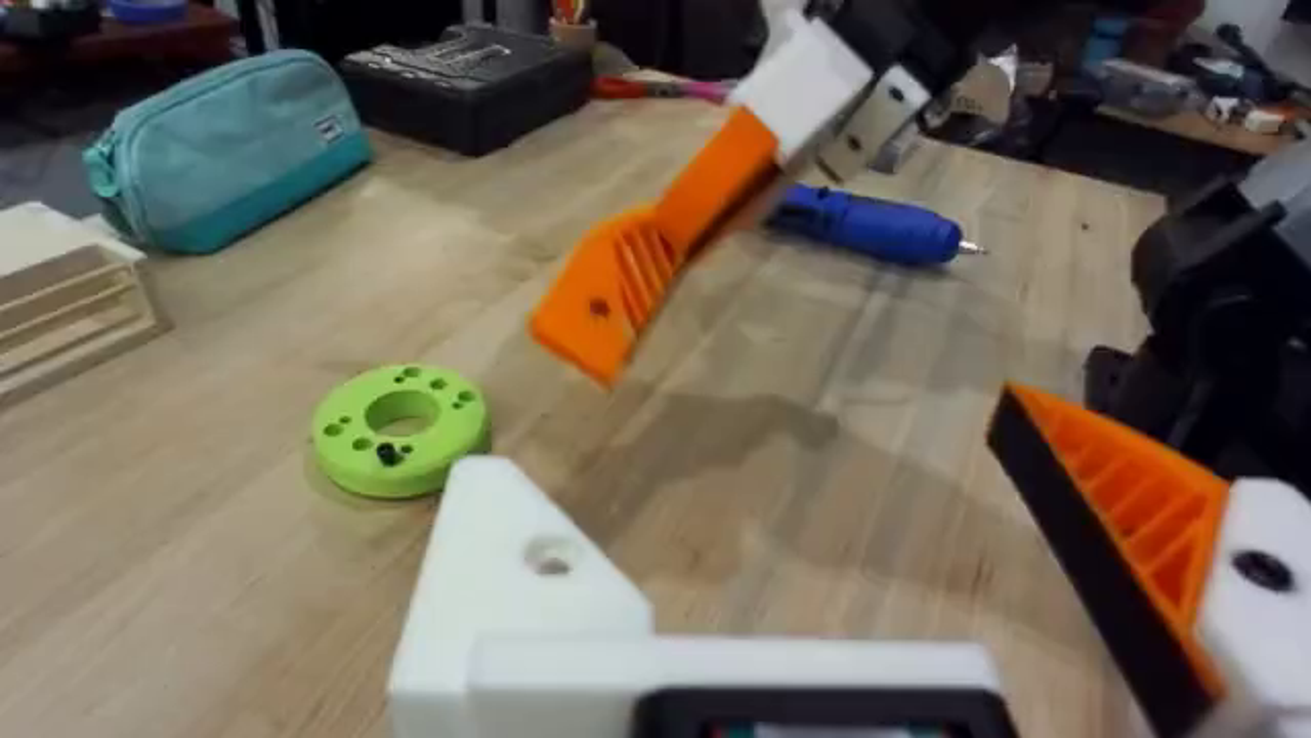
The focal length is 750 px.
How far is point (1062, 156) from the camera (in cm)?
133.2
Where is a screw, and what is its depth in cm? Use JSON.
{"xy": [1262, 570], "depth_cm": 11.6}
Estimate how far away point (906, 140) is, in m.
0.790
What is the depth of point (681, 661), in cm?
8.5
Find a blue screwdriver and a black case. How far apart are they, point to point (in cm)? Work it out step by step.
Blue screwdriver: at (894, 232), depth ≈ 59.7 cm
Black case: at (476, 89), depth ≈ 68.5 cm
Offset across the image ≈ 38.5 cm
Depth offset = 68.5 - 59.7 = 8.8 cm
Total distance = sqrt(offset across the image^2 + depth offset^2) = sqrt(38.5^2 + 8.8^2) = 39.5 cm
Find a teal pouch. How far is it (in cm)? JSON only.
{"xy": [226, 150], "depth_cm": 54.0}
